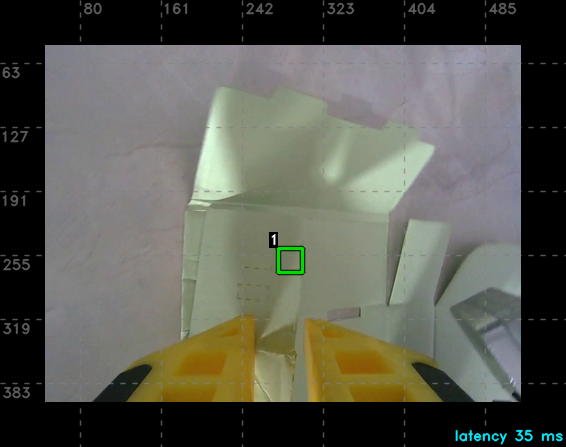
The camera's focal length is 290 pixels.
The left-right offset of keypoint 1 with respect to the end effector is 0.004 meters right.
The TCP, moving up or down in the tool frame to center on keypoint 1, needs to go 0.012 meters up.
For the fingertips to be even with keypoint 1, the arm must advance 0.025 meters.
